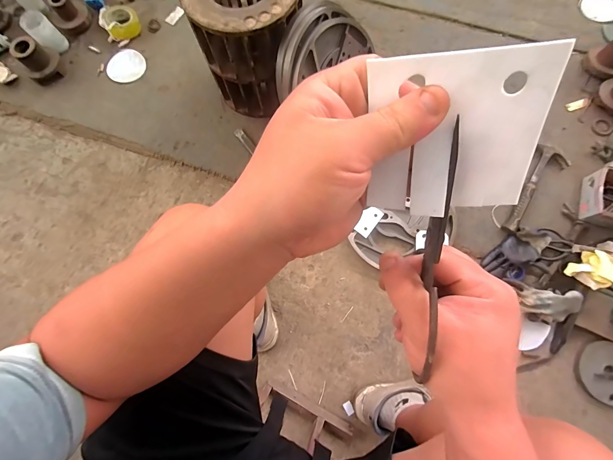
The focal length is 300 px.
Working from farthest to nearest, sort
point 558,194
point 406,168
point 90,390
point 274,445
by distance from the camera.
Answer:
point 558,194
point 274,445
point 90,390
point 406,168

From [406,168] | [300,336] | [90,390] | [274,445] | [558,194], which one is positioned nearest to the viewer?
[406,168]

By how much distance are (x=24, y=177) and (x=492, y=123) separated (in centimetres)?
132.4

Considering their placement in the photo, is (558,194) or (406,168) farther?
(558,194)

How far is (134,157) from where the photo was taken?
3.239ft

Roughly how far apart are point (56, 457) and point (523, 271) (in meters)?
1.070

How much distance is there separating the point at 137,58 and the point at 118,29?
0.397 feet

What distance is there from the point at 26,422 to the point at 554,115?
148.0 centimetres

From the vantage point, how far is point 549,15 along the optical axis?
1.198 m

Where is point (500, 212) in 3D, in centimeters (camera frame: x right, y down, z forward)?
(61.7, -5.6, 94.9)

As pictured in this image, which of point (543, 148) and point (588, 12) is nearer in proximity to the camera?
point (543, 148)

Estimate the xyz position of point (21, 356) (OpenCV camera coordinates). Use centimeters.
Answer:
(-21.3, 9.5, 22.3)

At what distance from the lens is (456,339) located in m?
0.197

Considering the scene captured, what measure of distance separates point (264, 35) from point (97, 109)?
687mm

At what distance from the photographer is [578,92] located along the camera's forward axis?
3.533 ft

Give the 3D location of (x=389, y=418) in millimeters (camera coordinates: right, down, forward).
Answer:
(181, 412, 652)

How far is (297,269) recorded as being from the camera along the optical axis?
893 millimetres

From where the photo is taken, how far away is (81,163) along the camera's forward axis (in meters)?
0.993

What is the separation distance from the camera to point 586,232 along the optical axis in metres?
0.916

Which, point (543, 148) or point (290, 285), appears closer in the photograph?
point (290, 285)

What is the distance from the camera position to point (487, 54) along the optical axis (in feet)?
0.468

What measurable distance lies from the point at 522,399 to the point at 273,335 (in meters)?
0.708

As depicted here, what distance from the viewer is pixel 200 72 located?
106.1cm
